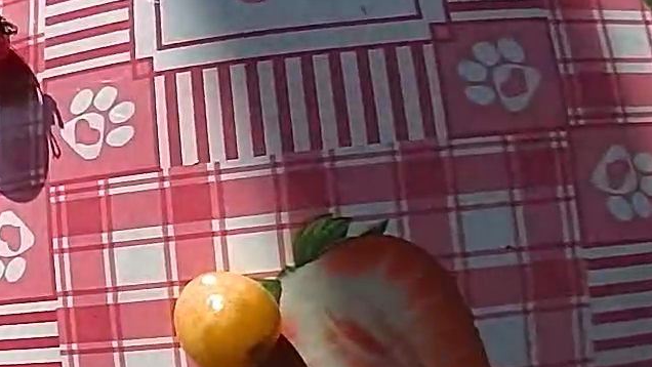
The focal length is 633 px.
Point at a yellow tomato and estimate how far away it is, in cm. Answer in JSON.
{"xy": [227, 320], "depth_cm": 12.2}
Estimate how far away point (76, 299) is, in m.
0.145
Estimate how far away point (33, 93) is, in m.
0.148
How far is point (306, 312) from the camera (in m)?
0.138
